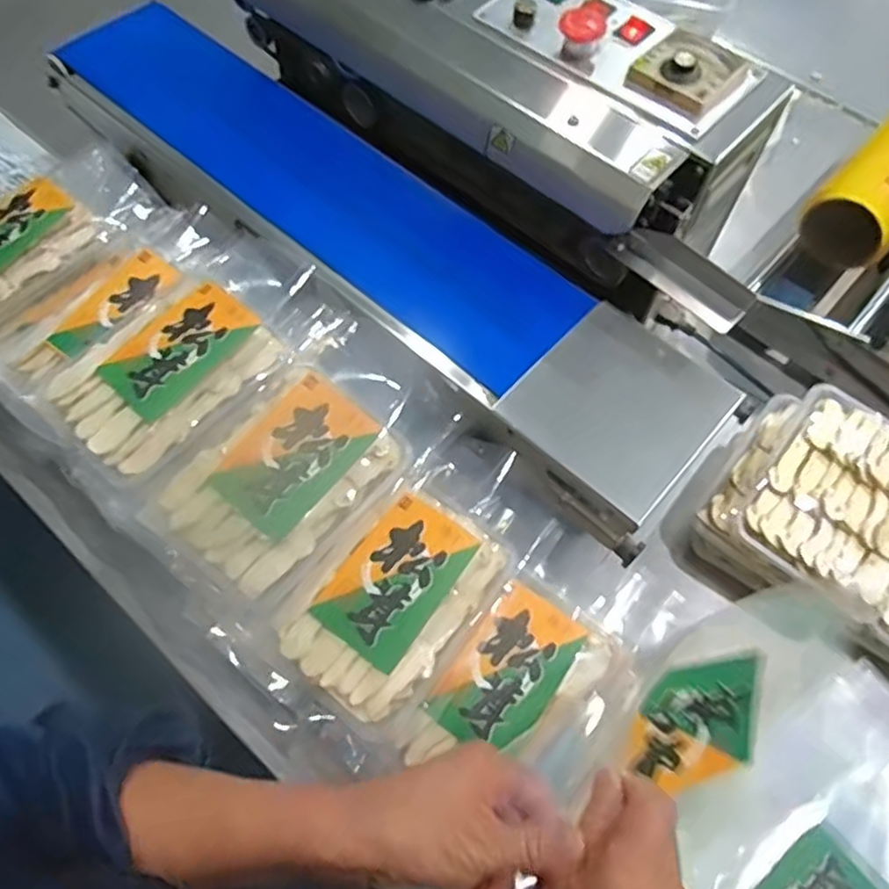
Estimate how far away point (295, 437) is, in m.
0.525
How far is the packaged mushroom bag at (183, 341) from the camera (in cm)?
57.2
